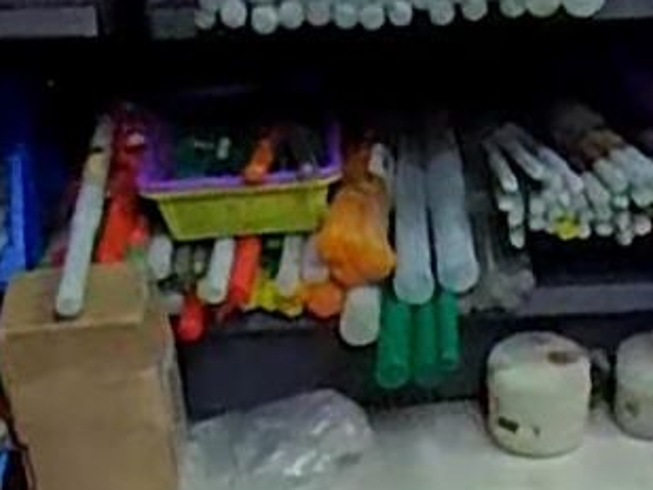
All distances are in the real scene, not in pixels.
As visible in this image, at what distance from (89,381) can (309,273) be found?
0.228 metres

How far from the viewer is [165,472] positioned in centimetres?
123.8

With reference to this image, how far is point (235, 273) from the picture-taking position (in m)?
1.308

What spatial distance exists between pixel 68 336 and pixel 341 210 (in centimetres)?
28.7

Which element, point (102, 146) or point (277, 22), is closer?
point (277, 22)

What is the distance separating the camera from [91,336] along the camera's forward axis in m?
1.167

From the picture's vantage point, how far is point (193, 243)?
4.385ft

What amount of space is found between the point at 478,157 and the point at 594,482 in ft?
1.079

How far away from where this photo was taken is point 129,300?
3.808ft

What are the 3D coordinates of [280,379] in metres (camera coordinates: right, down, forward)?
(-0.045, 0.131, 1.341)

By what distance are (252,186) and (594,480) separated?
428 mm

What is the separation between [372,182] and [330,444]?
0.830 ft

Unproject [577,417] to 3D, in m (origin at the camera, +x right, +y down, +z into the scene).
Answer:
(0.249, 0.171, 1.344)

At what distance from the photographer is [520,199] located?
4.069 feet

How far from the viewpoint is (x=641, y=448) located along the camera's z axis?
1318mm

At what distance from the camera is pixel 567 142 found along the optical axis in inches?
51.34

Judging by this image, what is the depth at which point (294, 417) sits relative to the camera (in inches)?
52.63

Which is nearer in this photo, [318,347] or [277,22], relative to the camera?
[277,22]

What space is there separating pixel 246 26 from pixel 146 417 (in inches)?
13.76

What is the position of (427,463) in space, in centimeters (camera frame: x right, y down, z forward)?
(9.8, 21.1, 131.8)

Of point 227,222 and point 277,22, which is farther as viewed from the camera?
point 227,222
